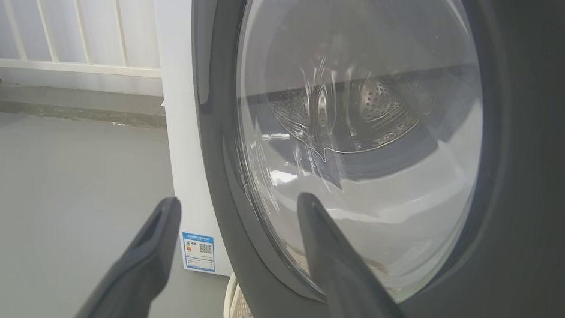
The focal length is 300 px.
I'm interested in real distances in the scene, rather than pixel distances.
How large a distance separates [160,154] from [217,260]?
56.2 cm

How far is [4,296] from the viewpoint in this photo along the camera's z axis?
50.8cm

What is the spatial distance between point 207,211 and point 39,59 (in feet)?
3.832

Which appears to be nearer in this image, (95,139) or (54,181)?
(54,181)

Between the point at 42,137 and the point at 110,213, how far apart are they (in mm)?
613

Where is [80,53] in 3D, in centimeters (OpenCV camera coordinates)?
(-81.9, -42.9, 109.8)

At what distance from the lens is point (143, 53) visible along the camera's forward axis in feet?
3.657

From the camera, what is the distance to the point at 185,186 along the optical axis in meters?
0.505

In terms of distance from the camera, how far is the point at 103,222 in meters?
0.709

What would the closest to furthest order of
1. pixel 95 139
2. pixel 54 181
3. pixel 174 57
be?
1. pixel 174 57
2. pixel 54 181
3. pixel 95 139

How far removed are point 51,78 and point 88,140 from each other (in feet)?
1.334

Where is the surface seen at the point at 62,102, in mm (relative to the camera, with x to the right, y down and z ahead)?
(-906, -230, 1109)

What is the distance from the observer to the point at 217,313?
1.839 feet

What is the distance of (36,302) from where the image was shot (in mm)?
511

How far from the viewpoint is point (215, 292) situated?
0.598m

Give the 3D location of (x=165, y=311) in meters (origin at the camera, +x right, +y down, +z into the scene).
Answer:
(-0.221, 0.291, 0.544)

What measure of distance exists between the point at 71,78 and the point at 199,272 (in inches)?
43.11

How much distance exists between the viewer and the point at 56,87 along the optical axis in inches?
47.24

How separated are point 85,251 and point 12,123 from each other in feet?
3.022

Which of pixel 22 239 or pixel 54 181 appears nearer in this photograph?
pixel 22 239

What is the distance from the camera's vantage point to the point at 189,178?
49.6 centimetres

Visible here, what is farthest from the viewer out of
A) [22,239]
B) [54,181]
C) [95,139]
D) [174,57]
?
[95,139]
